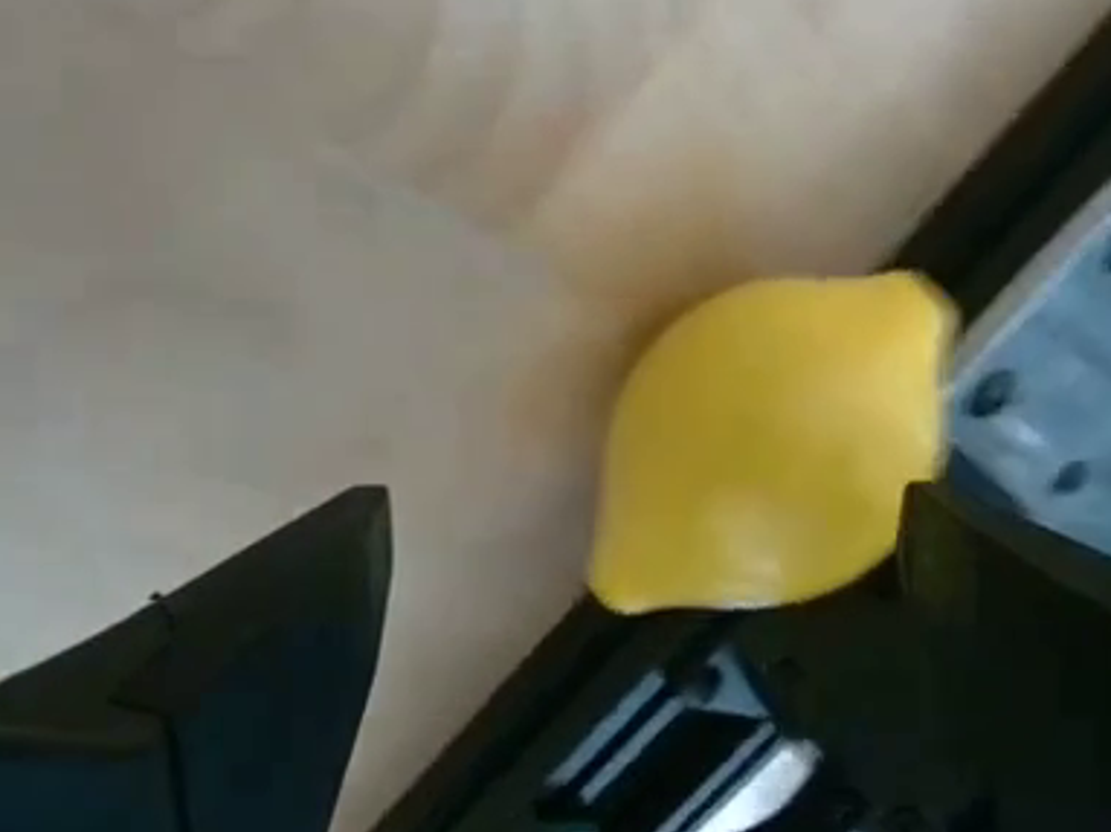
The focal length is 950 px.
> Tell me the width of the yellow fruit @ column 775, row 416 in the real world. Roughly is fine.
Somewhere near 2 inches.
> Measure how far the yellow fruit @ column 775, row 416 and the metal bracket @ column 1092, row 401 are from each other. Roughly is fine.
My estimate is 3 inches.
